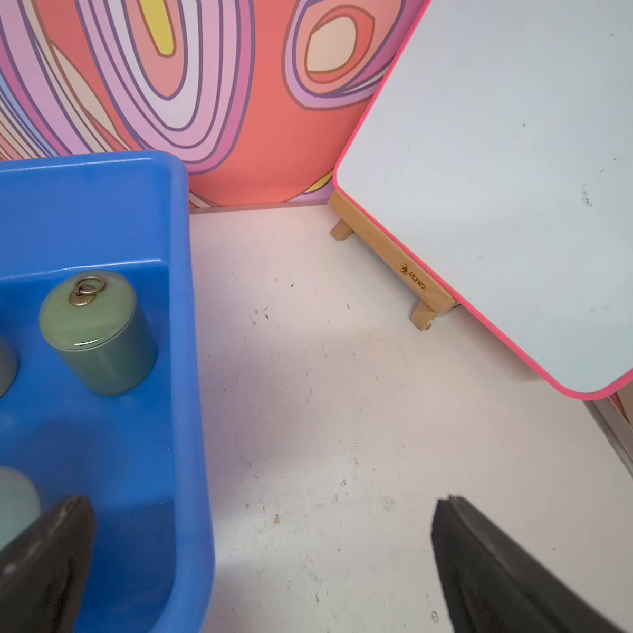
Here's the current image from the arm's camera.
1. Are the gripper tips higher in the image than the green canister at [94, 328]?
No.
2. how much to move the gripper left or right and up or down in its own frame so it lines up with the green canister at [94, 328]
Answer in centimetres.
Left 15 centimetres / down 5 centimetres.
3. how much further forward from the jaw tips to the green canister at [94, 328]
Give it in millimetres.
191 millimetres.
